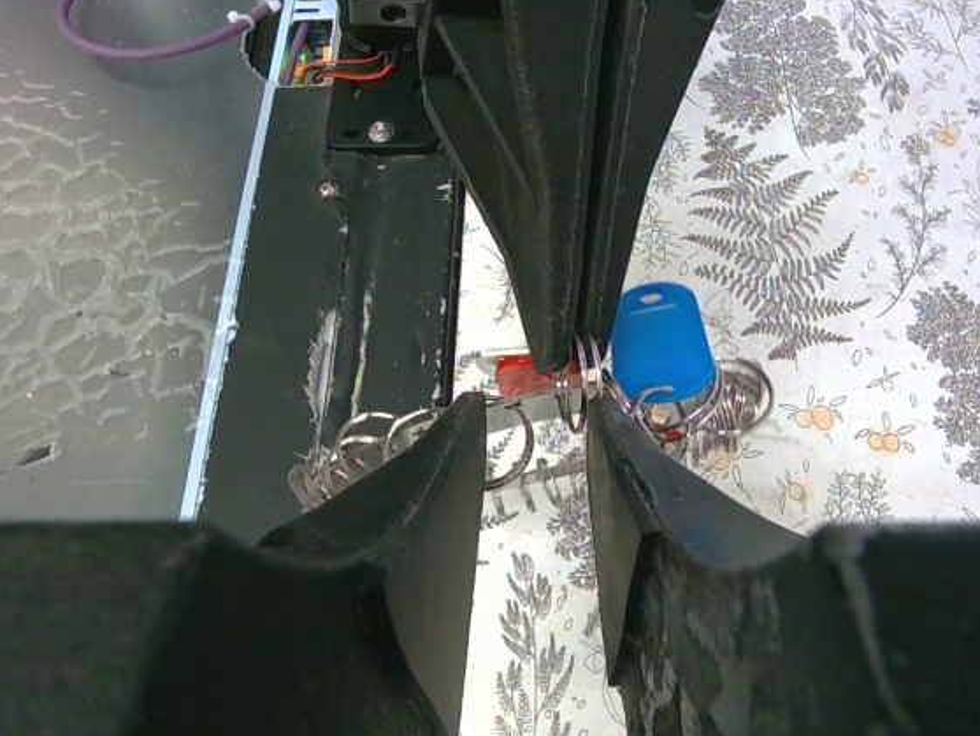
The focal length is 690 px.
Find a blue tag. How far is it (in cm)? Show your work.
Pixel: (659, 339)
Opposite edges: (612, 342), (708, 342)
Size in the image = 708 - 612 = 96 px
Actual size: about 2.2 cm
Distance = focal length * actual size / size in the image = 690 * 2.2 / 96 = 15.8 cm
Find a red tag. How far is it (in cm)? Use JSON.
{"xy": [518, 380], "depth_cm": 16.1}
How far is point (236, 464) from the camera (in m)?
0.35
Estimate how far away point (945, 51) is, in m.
0.45
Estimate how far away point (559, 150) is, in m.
0.12
